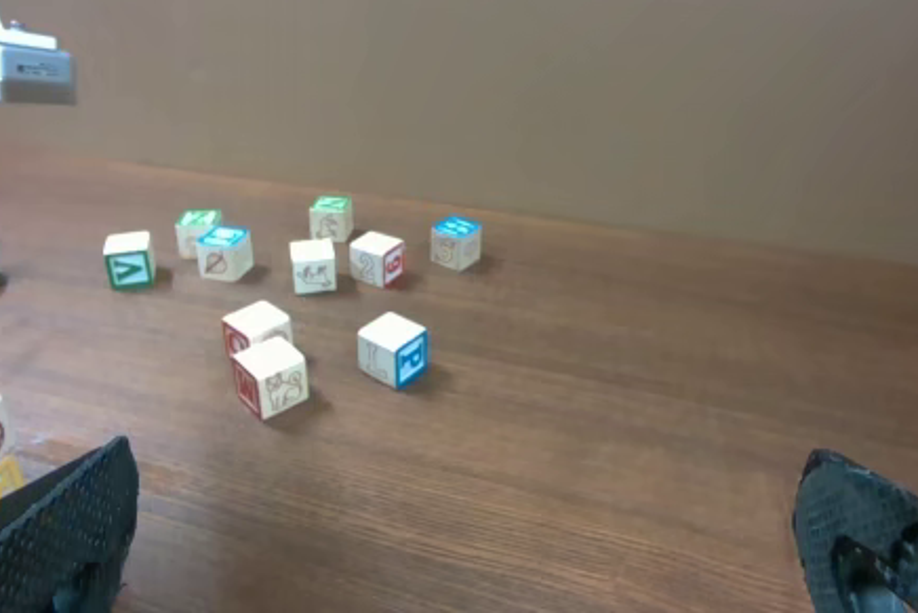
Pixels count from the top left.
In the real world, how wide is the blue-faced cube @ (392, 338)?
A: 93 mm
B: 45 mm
B
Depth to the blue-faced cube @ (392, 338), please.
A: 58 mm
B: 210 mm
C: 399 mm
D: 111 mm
C
